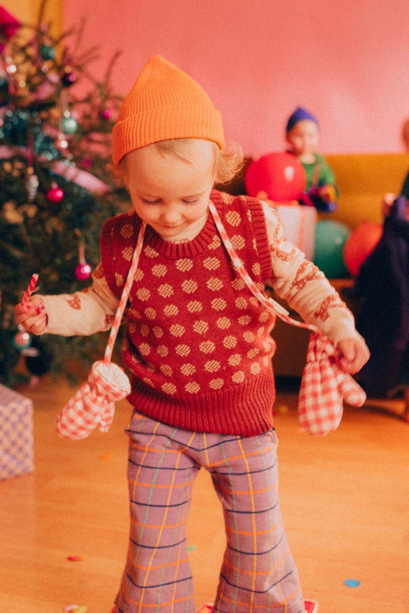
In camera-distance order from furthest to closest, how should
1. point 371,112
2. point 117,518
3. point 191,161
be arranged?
point 371,112
point 117,518
point 191,161

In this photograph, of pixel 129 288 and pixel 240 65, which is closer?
pixel 129 288

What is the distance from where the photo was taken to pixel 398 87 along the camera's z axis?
2.90m

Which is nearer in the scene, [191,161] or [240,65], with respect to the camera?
[191,161]

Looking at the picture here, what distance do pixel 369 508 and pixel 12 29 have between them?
163 centimetres

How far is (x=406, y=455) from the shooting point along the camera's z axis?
1690 mm

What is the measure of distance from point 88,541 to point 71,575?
0.38 ft

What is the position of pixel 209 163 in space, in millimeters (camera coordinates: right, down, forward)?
(7, -179, 766)

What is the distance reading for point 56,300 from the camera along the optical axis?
89 centimetres

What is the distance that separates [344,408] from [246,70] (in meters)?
1.91

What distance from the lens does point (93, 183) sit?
189cm

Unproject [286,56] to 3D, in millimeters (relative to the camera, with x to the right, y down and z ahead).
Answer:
(411, -1250, 3055)

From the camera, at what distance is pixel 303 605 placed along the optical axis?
919 mm

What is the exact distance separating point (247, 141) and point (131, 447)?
100 inches

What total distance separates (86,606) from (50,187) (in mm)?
1189

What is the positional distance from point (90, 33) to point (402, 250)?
2.47 metres

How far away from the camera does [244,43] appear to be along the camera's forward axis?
3126 mm

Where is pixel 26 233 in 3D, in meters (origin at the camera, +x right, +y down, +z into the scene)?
(-0.53, -0.22, 1.84)

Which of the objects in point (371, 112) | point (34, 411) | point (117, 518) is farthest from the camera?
point (371, 112)

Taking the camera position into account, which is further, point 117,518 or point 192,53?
point 192,53

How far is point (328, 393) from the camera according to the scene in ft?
2.70

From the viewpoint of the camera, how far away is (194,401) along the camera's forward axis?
848mm

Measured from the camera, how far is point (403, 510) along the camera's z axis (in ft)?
4.57
